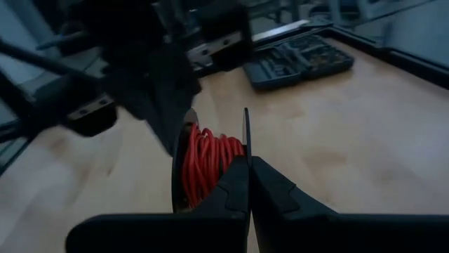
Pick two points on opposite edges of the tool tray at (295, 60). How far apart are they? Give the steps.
True span ≈ 17.4 cm
Opposite edges: (247, 73), (339, 49)
Span in the image = sqrt((339 - 247)^2 + (73 - 49)^2) = 95 px
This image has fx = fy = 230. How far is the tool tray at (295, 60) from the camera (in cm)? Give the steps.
Distance from the camera = focal length * true span / span in the image = 230 * 17.4 / 95 = 42.1 cm
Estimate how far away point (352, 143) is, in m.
0.26
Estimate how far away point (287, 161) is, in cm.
26.7
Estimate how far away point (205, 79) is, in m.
0.52
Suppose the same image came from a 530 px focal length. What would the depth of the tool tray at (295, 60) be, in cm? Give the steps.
Distance from the camera = focal length * true span / span in the image = 530 * 17.4 / 95 = 97.1 cm
